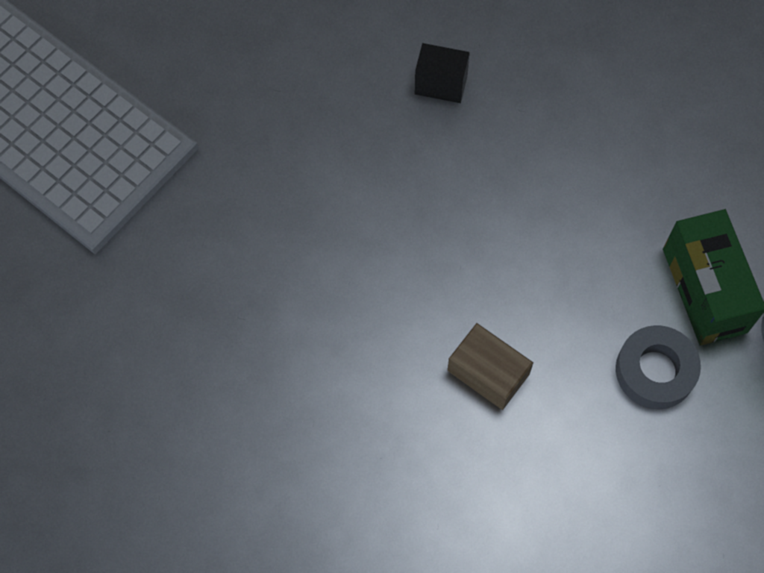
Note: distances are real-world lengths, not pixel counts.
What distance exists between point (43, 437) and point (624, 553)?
1.523ft

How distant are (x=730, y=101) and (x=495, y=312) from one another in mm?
292

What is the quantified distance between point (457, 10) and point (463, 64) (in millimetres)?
93

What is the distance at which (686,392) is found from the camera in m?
0.961

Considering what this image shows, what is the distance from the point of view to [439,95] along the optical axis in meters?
1.080

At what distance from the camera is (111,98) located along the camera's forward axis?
107.0 centimetres

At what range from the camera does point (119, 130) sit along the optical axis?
105.8cm

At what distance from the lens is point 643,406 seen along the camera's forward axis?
3.205 ft

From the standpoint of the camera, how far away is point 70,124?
106.1 cm

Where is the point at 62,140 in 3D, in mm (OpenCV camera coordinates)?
(-276, -126, 1055)

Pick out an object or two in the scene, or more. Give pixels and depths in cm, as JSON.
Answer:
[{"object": "block", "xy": [489, 365], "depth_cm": 95.5}, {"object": "box", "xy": [713, 277], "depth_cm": 95.6}]

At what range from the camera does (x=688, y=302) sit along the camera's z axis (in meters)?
0.996

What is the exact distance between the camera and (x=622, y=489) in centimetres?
95.2

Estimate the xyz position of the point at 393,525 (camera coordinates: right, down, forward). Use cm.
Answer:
(0.9, 18.5, 94.4)

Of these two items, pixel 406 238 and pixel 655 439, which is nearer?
pixel 655 439

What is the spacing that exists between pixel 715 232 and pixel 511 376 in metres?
0.201
